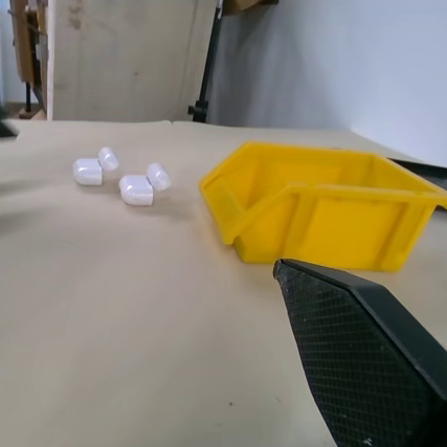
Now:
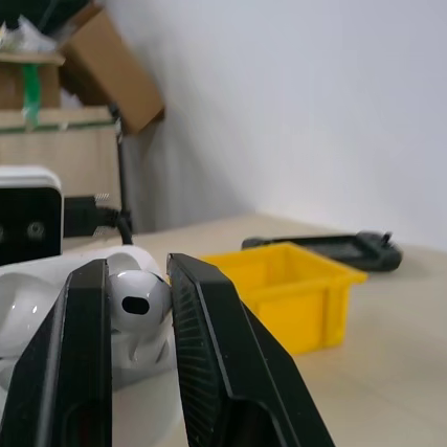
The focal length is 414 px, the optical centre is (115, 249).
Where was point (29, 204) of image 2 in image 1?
moved
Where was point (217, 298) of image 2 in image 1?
on the gripper
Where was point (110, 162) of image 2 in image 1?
[201, 41]
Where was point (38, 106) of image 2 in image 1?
out of view
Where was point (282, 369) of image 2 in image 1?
on the gripper
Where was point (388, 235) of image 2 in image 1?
out of view
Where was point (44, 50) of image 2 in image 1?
out of view
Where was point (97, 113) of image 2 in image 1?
out of view
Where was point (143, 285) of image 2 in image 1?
moved
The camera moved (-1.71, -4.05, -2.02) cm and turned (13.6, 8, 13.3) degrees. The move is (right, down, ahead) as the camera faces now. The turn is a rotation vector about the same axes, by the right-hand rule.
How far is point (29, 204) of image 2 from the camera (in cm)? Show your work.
In image 1: it moved, so can't triangulate
Estimated depth ≈ 18.3 cm
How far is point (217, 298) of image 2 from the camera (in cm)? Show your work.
In image 1: it moves with the camera, so can't triangulate
Estimated depth ≈ 7.2 cm
